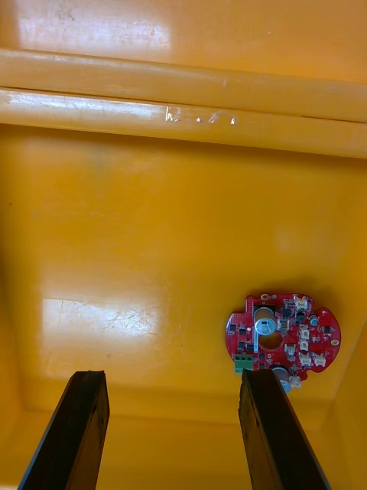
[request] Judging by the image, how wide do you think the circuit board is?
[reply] 9.4 centimeters wide.
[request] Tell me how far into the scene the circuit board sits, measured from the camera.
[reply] About 24.4 centimeters from the camera.
